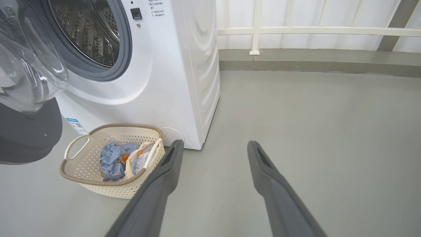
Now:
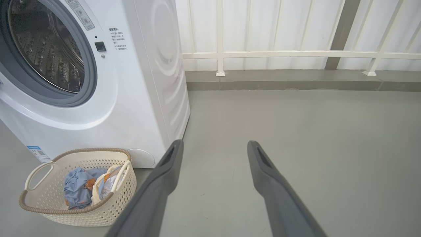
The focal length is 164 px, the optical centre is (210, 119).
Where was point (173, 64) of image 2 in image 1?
[208, 37]
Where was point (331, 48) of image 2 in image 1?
[390, 24]
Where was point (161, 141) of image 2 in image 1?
[194, 120]
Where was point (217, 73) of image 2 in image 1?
[250, 52]
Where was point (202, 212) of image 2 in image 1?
[232, 197]
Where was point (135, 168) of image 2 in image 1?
[165, 146]
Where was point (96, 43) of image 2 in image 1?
[131, 10]
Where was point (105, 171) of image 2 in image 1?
[137, 147]
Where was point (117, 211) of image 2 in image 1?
hidden
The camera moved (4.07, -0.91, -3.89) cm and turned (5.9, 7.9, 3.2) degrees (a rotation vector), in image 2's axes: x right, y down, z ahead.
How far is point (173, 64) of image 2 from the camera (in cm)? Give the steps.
Match in image 1: (208, 37)
Lens distortion: small
Corrected for the turn = (208, 37) rotated by (-5.9, -7.9, -3.2) degrees = (182, 57)
Disparity in x = 182 - 173 = 9 px, too small to triangulate
Depth ≈ 61.3 cm
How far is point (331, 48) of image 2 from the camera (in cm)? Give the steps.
Match in image 1: (390, 24)
Lens distortion: too large to triangulate
Depth ≈ 106.2 cm
